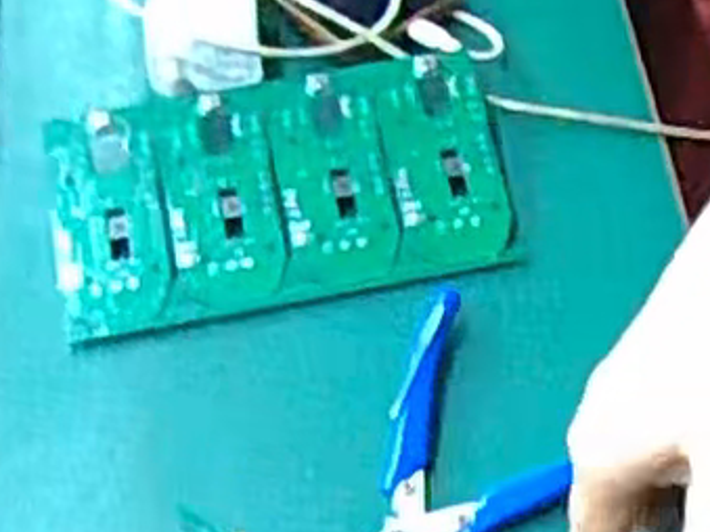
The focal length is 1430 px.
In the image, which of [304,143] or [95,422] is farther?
[304,143]

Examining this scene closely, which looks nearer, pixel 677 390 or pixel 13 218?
pixel 677 390

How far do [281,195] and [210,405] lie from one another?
3.90 inches

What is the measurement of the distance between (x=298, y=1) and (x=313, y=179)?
89 mm

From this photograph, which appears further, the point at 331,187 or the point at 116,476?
the point at 331,187

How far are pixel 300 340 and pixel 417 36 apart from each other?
164 mm

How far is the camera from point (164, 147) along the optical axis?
615mm

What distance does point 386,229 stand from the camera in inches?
23.42

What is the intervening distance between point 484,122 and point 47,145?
190 mm

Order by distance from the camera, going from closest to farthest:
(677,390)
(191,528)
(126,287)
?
(677,390), (191,528), (126,287)

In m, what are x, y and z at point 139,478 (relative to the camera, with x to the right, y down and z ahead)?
(-0.082, 0.080, 0.541)

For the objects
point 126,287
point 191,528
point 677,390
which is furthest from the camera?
point 126,287

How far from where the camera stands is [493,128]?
0.619 meters

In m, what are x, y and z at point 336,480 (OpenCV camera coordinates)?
(-0.007, 0.080, 0.532)

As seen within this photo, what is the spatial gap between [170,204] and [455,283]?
12.3cm

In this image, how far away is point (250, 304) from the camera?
58.1cm

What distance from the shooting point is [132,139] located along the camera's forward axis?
2.019ft

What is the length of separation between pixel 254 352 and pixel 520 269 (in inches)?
4.56

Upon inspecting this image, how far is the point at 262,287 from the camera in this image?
1.915 ft

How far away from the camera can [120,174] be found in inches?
23.94

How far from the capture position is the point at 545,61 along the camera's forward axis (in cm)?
74.6

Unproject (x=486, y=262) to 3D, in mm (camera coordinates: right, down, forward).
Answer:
(55, -1, 591)

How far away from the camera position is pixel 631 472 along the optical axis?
0.399 metres
